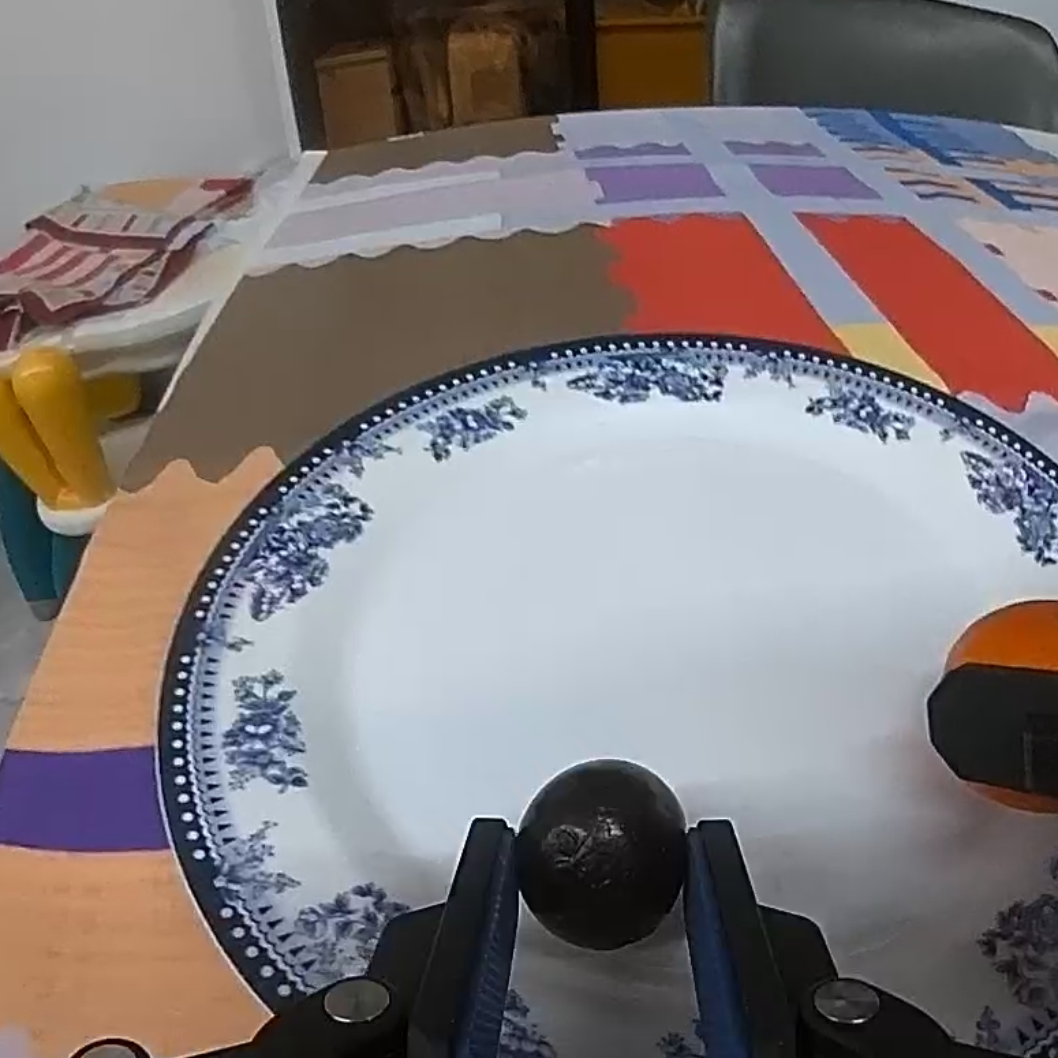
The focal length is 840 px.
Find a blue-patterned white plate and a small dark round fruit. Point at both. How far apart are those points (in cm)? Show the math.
Blue-patterned white plate: at (711, 563), depth ≈ 18.8 cm
Small dark round fruit: at (605, 827), depth ≈ 11.2 cm
Offset in the image plane ≈ 4.9 cm
Depth offset = 18.8 − 11.2 = 7.6 cm
Total distance = √(offset in the image plane² + depth offset²) = √(4.9² + 7.6²) = 9.0 cm
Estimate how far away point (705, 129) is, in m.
0.485
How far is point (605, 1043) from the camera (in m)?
0.111
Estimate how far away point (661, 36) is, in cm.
97.7
